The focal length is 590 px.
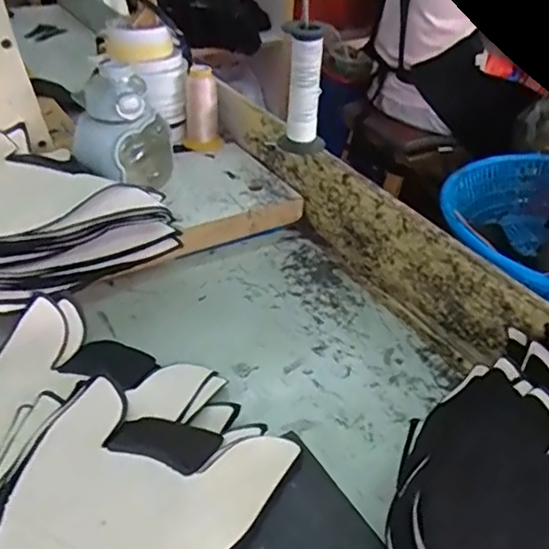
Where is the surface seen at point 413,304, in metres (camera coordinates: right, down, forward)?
(0.159, 0.034, 0.670)

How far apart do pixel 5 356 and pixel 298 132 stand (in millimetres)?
415

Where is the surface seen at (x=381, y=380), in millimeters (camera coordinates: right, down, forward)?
(106, 105, 584)

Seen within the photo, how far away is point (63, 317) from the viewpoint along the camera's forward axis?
0.590 meters

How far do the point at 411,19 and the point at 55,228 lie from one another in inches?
53.19

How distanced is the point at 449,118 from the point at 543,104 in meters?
0.301

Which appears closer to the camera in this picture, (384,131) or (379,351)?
(379,351)

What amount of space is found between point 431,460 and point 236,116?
624 millimetres

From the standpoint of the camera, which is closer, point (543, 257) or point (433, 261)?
point (433, 261)

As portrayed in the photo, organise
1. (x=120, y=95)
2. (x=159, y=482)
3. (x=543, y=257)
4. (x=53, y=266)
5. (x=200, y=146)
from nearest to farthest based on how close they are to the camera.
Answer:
(x=159, y=482), (x=53, y=266), (x=120, y=95), (x=200, y=146), (x=543, y=257)

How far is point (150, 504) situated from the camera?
426mm

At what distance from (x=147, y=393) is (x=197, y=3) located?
1976 mm

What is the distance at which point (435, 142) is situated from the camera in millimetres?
1691

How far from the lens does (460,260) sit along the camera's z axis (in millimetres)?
577

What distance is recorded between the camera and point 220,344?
60.6 cm

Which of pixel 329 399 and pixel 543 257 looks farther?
pixel 543 257

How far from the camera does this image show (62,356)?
0.570 meters

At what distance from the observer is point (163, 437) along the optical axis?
0.482m

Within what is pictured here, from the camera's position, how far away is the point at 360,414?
54.8 cm

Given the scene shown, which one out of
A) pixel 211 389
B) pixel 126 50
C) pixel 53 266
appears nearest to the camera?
pixel 211 389

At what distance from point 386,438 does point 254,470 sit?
0.461ft

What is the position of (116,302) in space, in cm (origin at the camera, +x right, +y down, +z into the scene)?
(-18.0, 3.2, 66.8)

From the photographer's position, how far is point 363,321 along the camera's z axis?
655 mm
